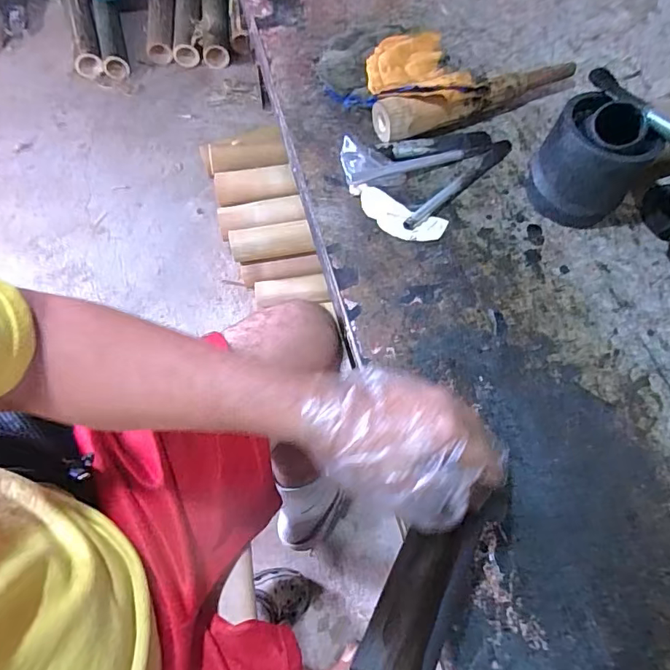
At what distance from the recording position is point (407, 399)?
343 millimetres

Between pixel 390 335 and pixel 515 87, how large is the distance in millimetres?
361

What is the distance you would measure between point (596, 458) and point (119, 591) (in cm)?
41.2

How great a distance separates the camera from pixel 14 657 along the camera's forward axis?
25.5 cm

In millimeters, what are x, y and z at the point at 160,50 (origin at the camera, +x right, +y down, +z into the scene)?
(-501, -818, 1382)

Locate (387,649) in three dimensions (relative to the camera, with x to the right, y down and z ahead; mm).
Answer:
(33, 200, 305)

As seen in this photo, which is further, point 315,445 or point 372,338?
point 372,338

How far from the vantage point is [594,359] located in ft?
1.584

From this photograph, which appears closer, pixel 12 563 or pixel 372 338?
pixel 12 563

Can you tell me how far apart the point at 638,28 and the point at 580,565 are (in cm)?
73.5

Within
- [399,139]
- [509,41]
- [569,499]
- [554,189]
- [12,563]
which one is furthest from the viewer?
[509,41]

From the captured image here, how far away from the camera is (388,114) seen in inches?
21.89

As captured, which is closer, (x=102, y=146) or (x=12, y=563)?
(x=12, y=563)

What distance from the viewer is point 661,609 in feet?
1.284

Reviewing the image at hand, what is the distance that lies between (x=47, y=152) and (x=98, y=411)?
1.257m

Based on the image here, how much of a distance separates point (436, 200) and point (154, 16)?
4.580 feet

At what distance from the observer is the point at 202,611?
1.544 feet

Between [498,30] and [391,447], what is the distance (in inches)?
26.15

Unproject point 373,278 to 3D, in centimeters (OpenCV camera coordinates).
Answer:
(4.1, -6.0, 51.6)

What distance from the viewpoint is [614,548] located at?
41.0 centimetres

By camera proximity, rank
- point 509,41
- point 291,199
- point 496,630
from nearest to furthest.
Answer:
point 496,630 → point 509,41 → point 291,199

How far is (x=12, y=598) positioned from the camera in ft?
0.871

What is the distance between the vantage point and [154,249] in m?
1.158
